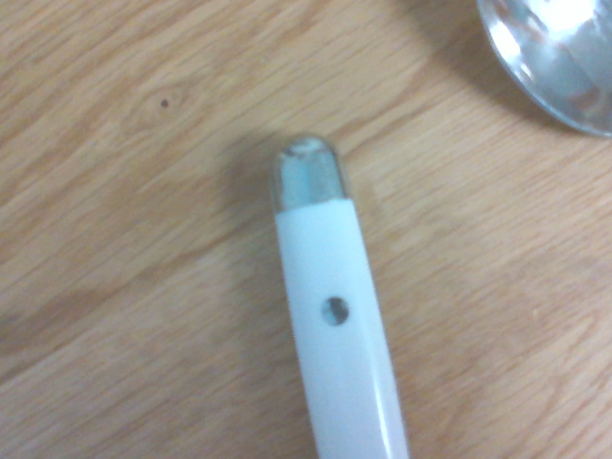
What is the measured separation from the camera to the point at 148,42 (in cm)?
15.0

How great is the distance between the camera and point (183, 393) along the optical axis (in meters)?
0.15

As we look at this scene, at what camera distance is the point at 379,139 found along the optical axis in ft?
0.49

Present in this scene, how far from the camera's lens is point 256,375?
0.480 feet

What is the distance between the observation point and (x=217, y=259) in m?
0.15

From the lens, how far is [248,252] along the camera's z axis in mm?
148

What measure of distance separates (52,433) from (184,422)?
0.94 inches

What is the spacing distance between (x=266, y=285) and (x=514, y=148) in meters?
0.05

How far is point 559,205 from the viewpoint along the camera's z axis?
15.1cm

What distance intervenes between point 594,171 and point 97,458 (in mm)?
107

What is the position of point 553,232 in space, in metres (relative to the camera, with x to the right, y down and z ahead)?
(0.047, 0.001, 0.150)

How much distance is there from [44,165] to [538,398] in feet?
0.33

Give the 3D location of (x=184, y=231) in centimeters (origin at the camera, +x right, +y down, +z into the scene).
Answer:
(-2.3, 0.0, 14.8)

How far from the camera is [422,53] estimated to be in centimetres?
15.2

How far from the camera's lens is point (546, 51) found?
0.463 ft

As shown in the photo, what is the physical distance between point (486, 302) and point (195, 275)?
55 mm

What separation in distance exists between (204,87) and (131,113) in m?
0.01

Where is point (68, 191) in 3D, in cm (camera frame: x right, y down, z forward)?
(-4.5, -0.7, 14.8)
